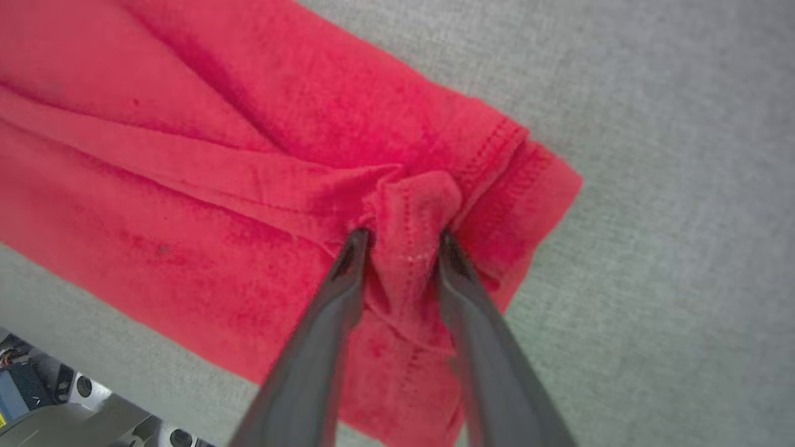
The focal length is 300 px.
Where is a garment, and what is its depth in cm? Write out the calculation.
Pixel: (186, 155)
Edge pixels: (169, 338), (326, 20)
Size in the image = √((326 − 169)² + (338 − 20)²) = 355 px
Actual size ≈ 13.9 cm
Distance = focal length × actual size ÷ size in the image = 300 × 13.9 ÷ 355 = 11.7 cm
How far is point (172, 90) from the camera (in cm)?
10.9
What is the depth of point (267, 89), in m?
0.11
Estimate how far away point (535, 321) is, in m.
0.10
